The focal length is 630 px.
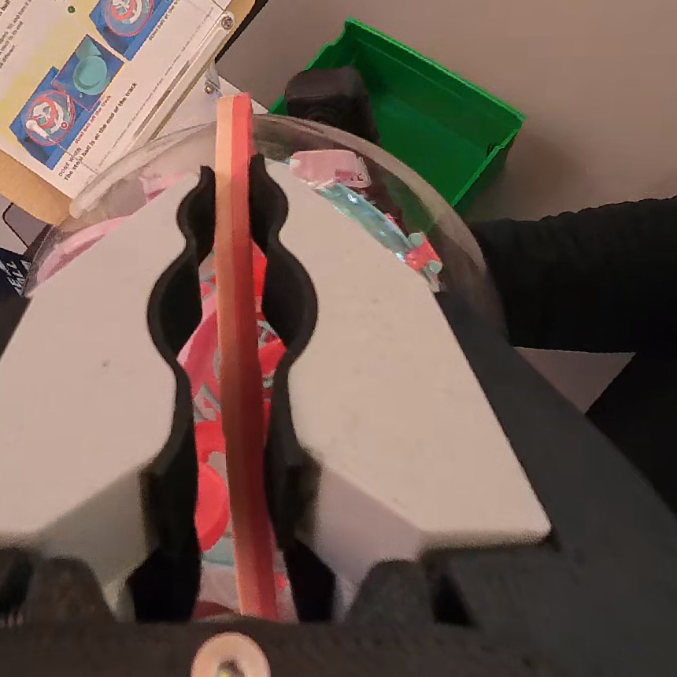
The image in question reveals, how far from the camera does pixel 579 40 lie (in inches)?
26.49

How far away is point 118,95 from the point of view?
55.9 centimetres

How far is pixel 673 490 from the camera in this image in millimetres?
621

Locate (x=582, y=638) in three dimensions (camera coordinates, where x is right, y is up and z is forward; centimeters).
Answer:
(2.0, -2.4, 6.5)

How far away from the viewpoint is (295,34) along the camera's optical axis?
2.440 feet

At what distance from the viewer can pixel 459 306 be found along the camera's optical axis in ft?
0.320

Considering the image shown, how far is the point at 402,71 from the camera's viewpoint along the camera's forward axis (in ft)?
2.108

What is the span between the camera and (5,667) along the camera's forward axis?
2.00 inches

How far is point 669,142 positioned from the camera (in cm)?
64.7

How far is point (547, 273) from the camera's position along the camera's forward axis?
20.20 inches
